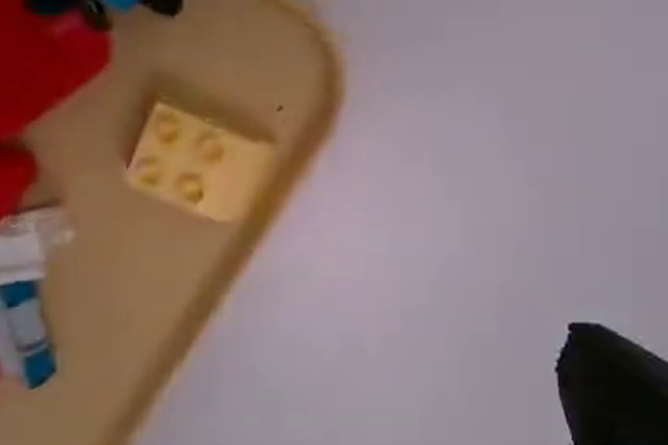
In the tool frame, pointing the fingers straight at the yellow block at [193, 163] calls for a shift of 0.019 m to the left and 0.038 m down.
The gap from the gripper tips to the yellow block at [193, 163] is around 0.134 m.
